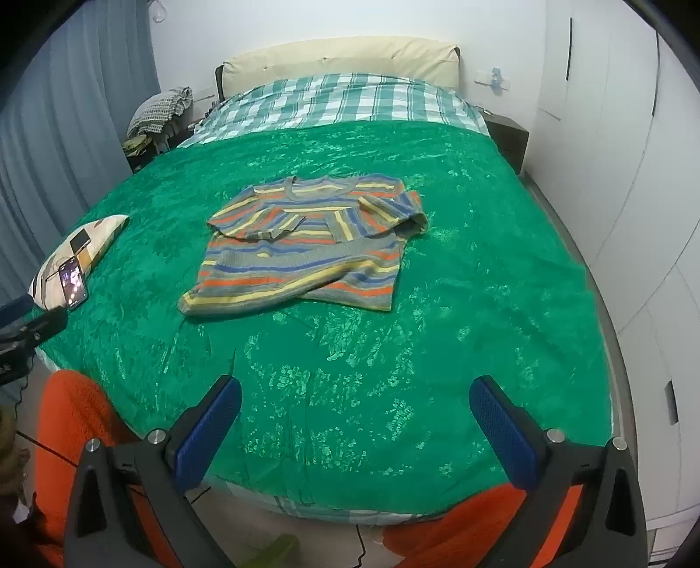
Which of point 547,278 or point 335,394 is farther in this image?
point 547,278

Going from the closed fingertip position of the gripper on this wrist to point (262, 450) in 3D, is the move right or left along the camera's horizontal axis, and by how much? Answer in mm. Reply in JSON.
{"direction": "left", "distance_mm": 107}

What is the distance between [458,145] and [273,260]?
737 mm

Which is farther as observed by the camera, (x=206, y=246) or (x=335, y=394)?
(x=206, y=246)

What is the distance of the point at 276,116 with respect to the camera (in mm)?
1159

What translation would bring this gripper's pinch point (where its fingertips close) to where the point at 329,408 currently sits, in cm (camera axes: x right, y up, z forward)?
(-3.0, -8.7, 15.9)

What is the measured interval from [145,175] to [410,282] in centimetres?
127.6

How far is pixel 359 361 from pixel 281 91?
5.485ft

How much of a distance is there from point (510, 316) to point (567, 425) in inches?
7.17

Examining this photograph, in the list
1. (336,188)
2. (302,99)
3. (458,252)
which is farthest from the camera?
(302,99)

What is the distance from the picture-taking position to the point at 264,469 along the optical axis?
0.25 meters

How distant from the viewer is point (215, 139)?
107.7 centimetres

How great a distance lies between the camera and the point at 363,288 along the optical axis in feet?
1.26

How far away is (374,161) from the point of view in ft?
2.18

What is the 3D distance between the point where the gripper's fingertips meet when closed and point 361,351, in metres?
0.20

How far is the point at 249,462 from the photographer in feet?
0.84

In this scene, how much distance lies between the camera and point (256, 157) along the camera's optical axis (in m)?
0.76

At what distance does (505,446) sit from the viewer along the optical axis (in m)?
0.08

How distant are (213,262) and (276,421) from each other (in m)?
0.30

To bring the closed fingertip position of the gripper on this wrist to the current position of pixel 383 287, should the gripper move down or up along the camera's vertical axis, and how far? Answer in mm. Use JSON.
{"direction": "up", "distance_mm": 55}

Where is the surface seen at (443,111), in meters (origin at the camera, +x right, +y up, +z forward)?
(0.460, 0.975, 1.080)

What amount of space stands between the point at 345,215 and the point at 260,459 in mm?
428

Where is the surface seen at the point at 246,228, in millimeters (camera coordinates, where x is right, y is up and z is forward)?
(-213, 142, 488)

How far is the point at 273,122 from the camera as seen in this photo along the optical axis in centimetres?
112.3

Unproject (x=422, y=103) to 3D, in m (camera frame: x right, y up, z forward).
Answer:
(0.357, 1.024, 1.091)

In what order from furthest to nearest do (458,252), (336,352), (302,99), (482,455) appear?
(302,99) → (458,252) → (336,352) → (482,455)

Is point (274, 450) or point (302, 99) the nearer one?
point (274, 450)
